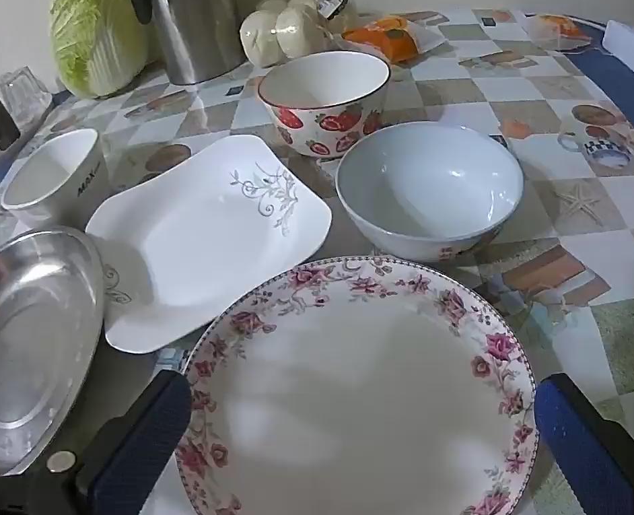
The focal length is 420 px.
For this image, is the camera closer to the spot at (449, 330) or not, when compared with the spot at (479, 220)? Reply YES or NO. YES
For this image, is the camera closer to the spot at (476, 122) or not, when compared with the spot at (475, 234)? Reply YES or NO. NO
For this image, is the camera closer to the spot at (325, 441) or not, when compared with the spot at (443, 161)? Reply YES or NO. YES
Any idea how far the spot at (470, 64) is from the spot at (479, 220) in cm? 29.1 centimeters
